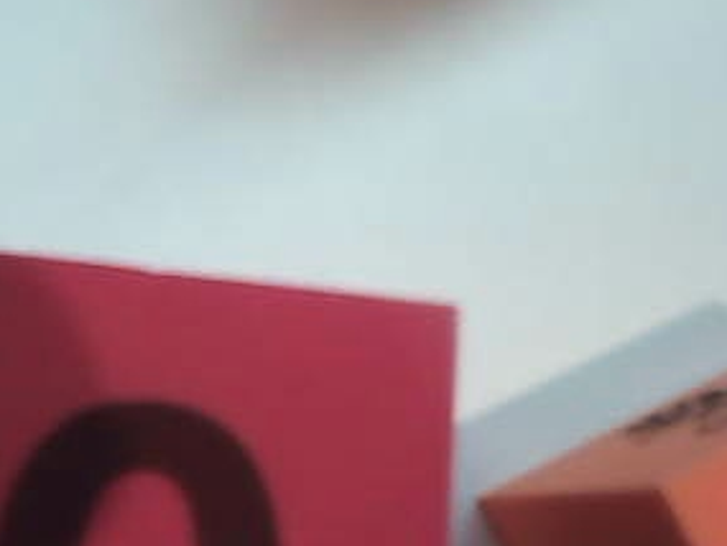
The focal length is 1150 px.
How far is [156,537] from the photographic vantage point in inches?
3.54

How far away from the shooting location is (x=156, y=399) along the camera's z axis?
0.092 meters

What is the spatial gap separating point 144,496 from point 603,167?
0.306 feet

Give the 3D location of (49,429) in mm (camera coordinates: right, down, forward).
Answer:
(-25, 12, 90)

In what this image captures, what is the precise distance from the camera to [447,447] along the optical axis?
3.79 inches

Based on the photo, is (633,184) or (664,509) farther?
(633,184)

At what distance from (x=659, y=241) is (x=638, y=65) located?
26mm

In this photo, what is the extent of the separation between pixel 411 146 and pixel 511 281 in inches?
0.89

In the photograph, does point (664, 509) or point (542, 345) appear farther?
point (542, 345)

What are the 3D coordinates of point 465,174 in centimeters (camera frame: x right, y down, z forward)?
(1.4, -1.3, 15.7)

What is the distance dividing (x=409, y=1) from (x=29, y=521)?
3.84 inches

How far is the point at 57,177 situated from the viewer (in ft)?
0.475

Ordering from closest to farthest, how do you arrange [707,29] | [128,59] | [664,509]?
[664,509], [128,59], [707,29]

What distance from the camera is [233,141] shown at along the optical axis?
5.94 inches

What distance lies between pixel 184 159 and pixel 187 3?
0.022m

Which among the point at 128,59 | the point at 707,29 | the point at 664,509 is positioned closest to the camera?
the point at 664,509

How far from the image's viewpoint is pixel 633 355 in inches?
6.19

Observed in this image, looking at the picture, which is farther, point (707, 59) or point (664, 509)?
point (707, 59)

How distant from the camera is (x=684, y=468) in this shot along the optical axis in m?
0.102

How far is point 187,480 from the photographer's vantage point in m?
0.091

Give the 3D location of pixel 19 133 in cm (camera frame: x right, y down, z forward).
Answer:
(-4.4, -1.8, 14.5)

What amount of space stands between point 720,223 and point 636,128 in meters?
0.018

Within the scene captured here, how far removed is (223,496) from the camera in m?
0.092
